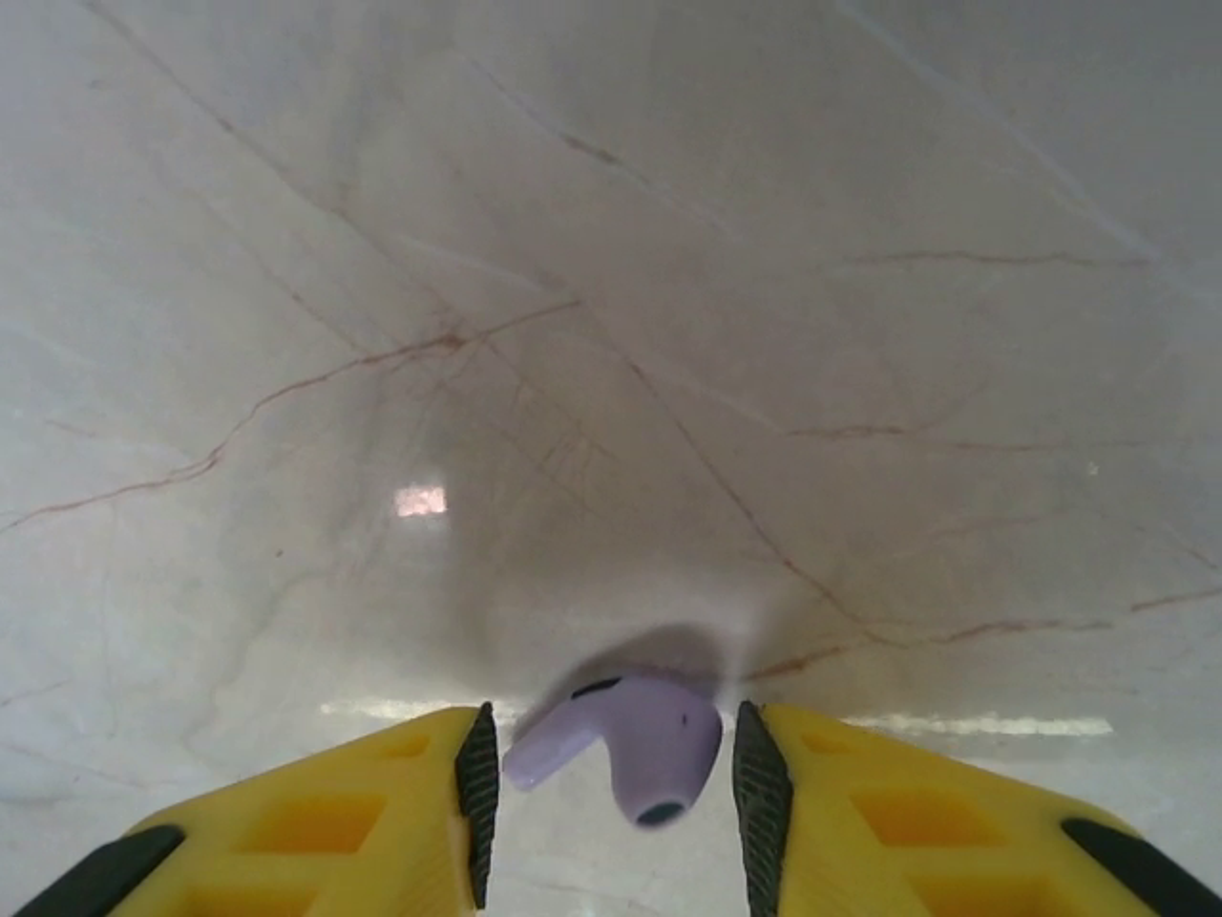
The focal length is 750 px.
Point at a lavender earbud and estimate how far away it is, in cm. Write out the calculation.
Pixel: (659, 730)
Edge pixels: (543, 718), (709, 771)
Apparent size = √((709 − 543)² + (771 − 718)²) = 174 px
True size ≈ 2.2 cm
Distance = focal length × true size ÷ apparent size = 750 × 2.2 ÷ 174 = 9.5 cm
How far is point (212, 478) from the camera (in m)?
0.091
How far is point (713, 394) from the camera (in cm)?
7.4
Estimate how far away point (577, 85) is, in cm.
6.3
